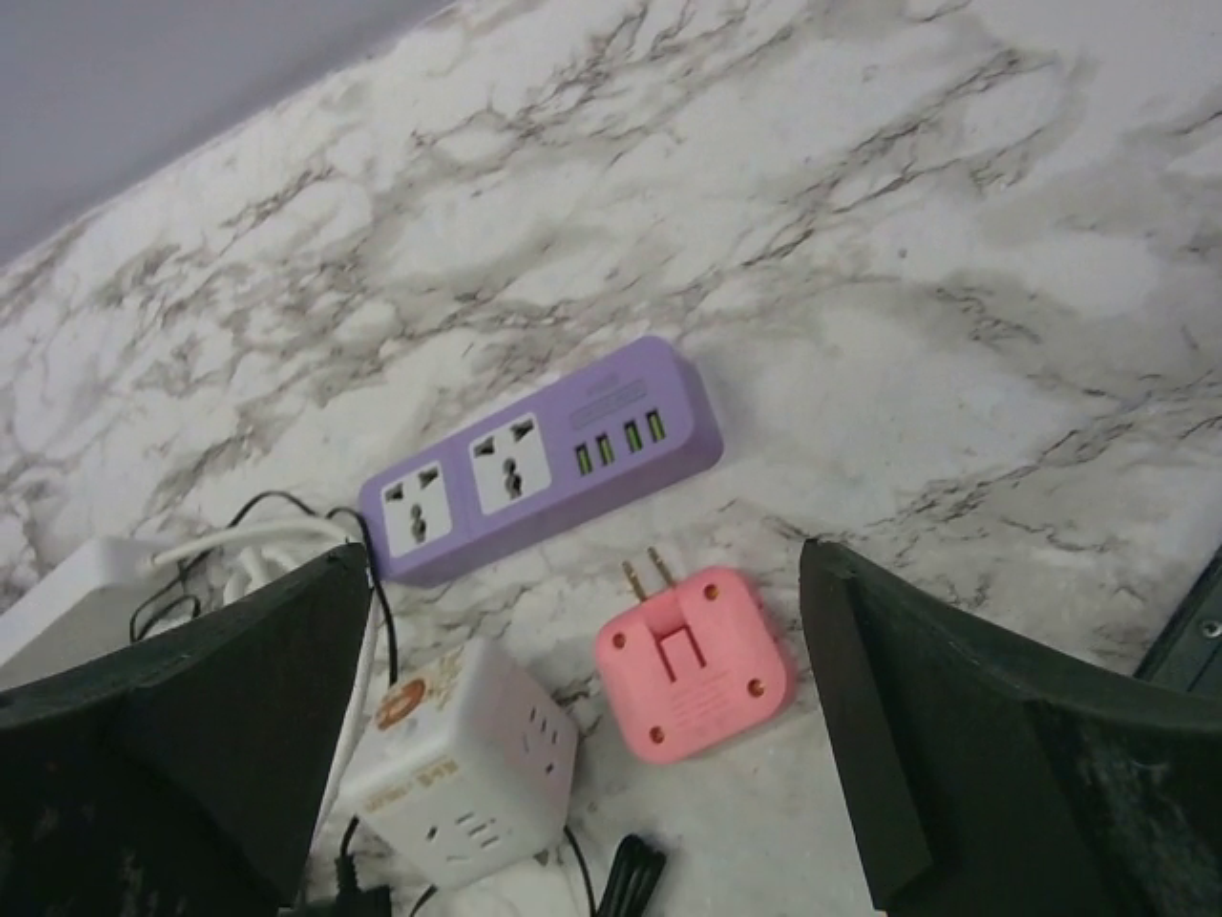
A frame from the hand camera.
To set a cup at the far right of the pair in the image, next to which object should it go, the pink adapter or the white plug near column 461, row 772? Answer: the pink adapter
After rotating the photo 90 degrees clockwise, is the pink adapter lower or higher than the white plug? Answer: lower
